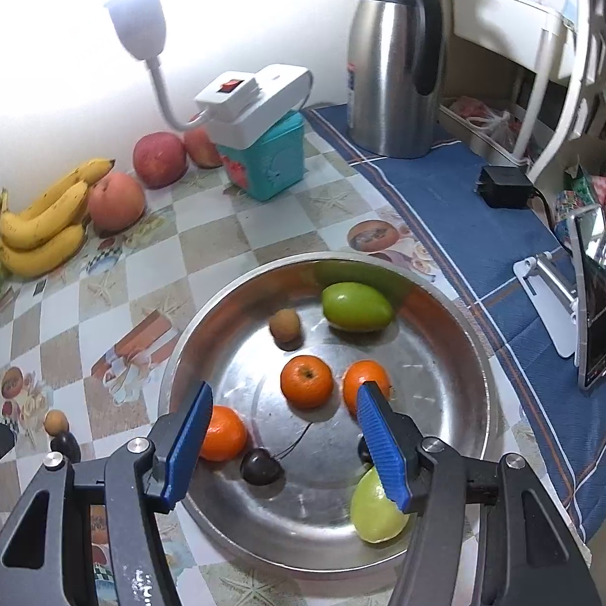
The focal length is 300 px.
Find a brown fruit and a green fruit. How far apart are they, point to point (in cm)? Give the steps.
Brown fruit: pixel (284, 323), depth ≈ 22.5 cm
Green fruit: pixel (350, 305), depth ≈ 21.4 cm
Offset in the image plane ≈ 4.9 cm
Depth offset = 22.5 - 21.4 = 1.1 cm
Straight-line distance = √(offset in the image plane² + depth offset²) = √(4.9² + 1.1²) = 5.0 cm
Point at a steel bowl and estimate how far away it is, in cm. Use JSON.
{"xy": [293, 525], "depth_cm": 17.2}
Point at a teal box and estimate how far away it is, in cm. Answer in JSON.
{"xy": [265, 168], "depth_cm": 28.0}
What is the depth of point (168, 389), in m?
0.199
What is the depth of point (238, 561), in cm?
16.2
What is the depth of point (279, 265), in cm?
23.5
